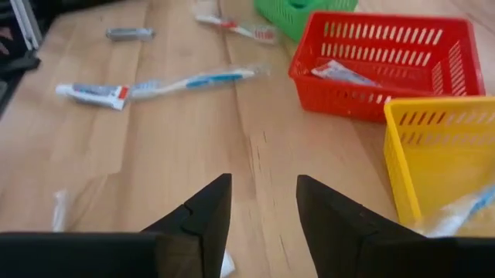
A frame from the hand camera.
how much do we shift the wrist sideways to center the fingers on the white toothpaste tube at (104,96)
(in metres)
0.196 m left.
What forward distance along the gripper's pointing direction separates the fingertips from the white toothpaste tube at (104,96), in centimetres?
22.9 cm.
